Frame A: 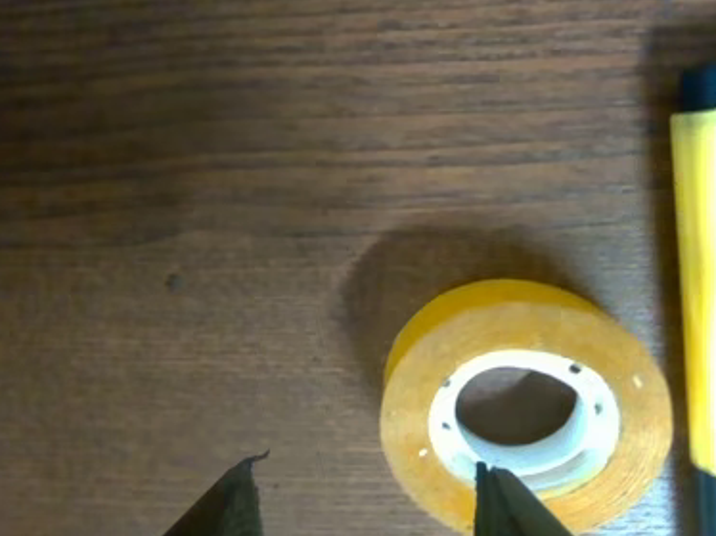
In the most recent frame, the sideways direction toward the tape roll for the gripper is right.
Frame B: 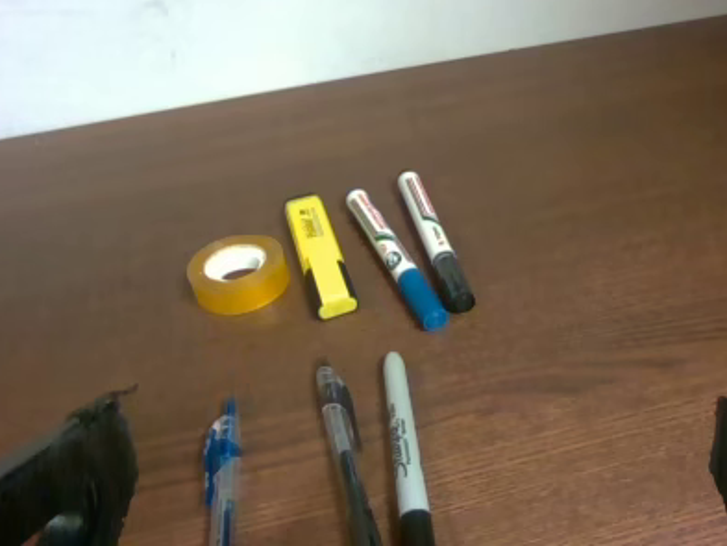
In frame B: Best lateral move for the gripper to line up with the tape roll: left.
